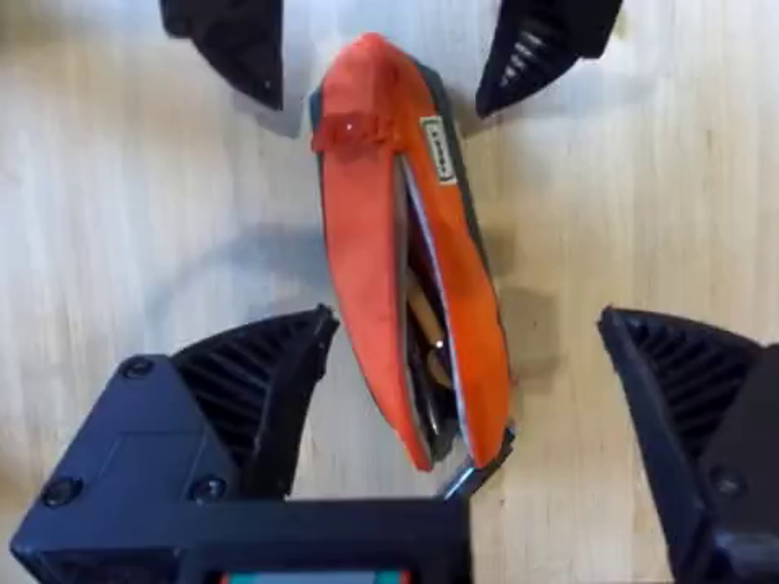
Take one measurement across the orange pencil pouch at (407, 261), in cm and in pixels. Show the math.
Physical size ≈ 22.6 cm
Opposite edges: (354, 40), (452, 445)
Size in the image = √((452 − 354)² + (445 − 40)²) = 417 px
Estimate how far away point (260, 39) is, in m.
0.250
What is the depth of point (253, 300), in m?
0.351
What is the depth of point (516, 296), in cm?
38.3
